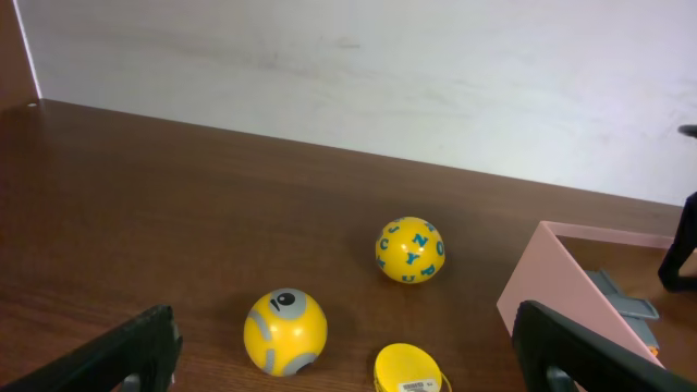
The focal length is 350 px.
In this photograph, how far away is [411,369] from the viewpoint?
10.26 inches

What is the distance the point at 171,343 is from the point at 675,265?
336 millimetres

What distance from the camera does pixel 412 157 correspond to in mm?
622

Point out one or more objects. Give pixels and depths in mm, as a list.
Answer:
- plain whitish wall (380, 75): 560 mm

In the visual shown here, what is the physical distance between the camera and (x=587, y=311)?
0.752 feet

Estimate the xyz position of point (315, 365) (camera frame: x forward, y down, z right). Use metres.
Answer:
(0.264, 0.126, -0.026)

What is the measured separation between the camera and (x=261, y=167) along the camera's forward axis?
52.0 cm

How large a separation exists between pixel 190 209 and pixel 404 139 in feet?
1.19

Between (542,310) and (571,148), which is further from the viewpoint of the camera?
(571,148)

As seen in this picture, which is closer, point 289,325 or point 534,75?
point 289,325

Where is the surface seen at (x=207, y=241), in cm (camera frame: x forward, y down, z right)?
(36.3, 4.6, -14.7)

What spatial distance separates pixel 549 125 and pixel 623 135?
12.6 cm

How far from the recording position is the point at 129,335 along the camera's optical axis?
0.07 meters

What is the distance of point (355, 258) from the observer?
14.85 inches

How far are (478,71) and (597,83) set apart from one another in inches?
7.36

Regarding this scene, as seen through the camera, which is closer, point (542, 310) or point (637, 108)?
point (542, 310)

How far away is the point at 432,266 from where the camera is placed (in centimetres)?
32.6

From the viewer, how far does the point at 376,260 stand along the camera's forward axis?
0.38 m
